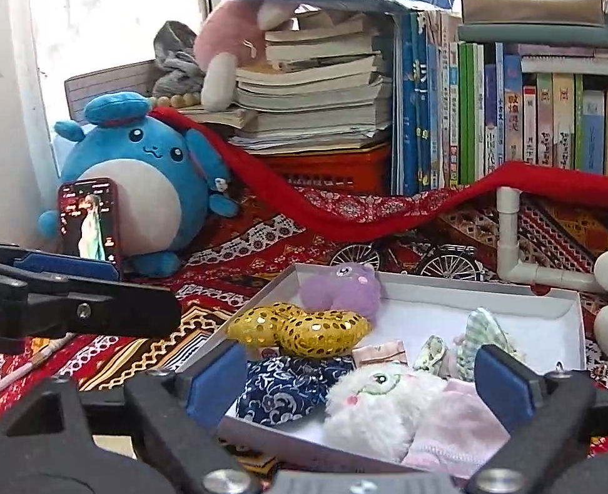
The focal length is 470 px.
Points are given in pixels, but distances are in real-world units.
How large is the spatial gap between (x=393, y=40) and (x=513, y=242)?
0.872 feet

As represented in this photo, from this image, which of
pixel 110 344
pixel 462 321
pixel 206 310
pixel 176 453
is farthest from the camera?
pixel 206 310

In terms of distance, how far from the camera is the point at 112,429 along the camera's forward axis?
0.282ft

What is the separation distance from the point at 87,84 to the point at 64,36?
0.281ft

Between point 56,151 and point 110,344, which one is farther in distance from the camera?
point 56,151

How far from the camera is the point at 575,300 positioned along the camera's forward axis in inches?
14.75

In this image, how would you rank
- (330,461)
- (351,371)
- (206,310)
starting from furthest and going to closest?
(206,310) → (351,371) → (330,461)

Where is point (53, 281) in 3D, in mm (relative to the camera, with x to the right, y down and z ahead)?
(-80, 11, 133)

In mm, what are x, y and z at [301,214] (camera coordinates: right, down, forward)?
(-3, -39, 561)

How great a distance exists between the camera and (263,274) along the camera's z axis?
0.585 m

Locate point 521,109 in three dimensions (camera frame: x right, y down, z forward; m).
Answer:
(0.237, -0.153, 0.459)

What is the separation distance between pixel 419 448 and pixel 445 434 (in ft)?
0.056

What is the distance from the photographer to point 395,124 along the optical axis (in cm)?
51.7

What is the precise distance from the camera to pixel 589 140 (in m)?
0.438

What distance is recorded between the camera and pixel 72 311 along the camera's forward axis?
5.19 inches

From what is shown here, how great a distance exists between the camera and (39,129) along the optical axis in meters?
0.555

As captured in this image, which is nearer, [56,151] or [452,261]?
[452,261]

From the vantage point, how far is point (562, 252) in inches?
18.05

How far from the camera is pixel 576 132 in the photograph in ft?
1.441

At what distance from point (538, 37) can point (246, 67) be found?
1.183 feet

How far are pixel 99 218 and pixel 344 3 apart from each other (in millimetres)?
369

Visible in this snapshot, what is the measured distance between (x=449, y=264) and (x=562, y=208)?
5.55 inches

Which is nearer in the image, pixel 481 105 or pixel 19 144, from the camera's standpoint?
pixel 481 105
